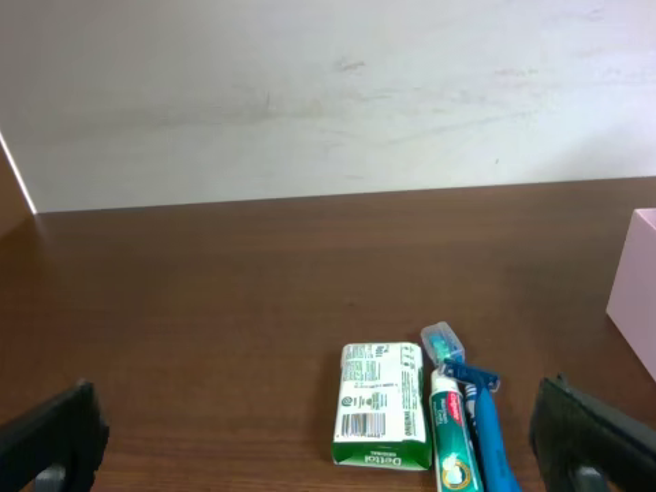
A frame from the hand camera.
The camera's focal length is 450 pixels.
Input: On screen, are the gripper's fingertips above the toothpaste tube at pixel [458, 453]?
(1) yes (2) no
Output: 1
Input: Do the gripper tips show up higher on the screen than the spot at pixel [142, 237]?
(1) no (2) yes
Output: 1
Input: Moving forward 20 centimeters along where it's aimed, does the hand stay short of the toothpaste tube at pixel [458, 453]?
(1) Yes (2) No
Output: 2
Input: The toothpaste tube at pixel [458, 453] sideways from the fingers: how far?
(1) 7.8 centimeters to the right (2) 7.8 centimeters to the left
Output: 1
